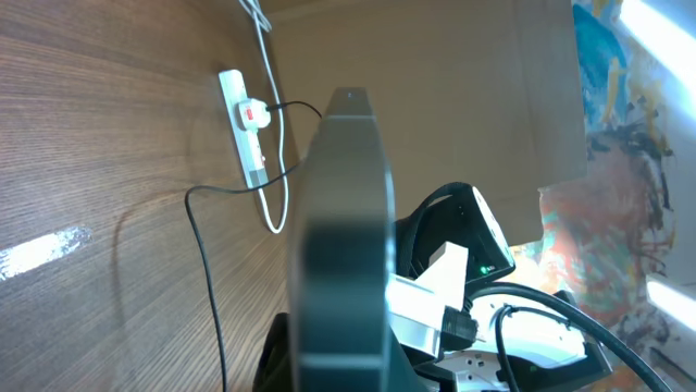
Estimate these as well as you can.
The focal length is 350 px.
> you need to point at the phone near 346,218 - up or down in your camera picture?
up
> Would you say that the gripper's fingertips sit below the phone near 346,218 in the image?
yes
